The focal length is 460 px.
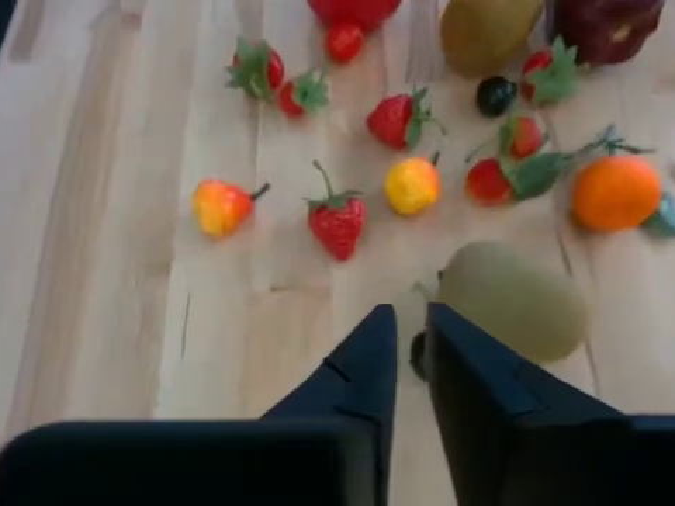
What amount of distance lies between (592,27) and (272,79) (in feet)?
0.657

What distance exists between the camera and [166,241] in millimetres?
271

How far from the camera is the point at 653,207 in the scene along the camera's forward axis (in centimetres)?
22.5

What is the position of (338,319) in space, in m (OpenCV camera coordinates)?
(0.001, 0.035, 0.244)

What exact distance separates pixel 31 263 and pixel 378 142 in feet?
0.699

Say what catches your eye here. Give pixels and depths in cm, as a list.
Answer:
- green kiwi (512, 298): 19.9 cm

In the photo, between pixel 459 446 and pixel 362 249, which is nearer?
pixel 459 446

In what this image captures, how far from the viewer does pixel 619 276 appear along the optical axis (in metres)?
0.241

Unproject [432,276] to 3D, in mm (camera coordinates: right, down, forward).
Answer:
(53, 13, 250)

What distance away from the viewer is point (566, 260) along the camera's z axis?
0.247m

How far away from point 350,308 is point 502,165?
4.81 inches

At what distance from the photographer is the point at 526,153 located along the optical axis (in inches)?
10.51

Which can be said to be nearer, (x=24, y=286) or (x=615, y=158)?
(x=615, y=158)

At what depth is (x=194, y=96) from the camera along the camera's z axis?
31.3 centimetres

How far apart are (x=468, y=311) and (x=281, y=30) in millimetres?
249

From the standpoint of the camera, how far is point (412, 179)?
0.246m

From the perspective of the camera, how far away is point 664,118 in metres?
0.281

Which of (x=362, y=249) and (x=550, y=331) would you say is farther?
(x=362, y=249)
